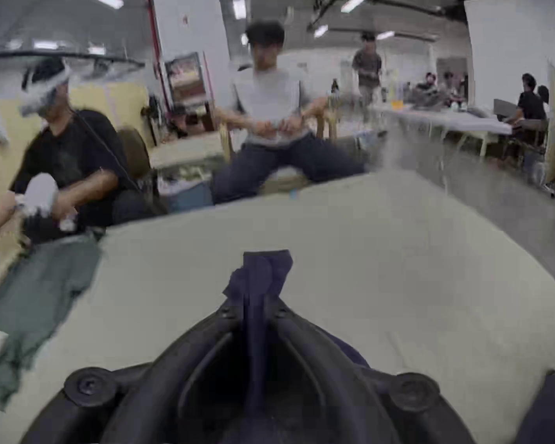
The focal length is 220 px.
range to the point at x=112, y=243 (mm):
616
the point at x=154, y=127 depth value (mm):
2556
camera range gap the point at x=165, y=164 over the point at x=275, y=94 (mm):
465
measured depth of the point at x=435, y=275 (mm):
379
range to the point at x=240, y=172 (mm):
907
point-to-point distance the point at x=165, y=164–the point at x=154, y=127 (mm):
1583
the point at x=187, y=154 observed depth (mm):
1727
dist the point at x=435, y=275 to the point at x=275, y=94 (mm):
1093
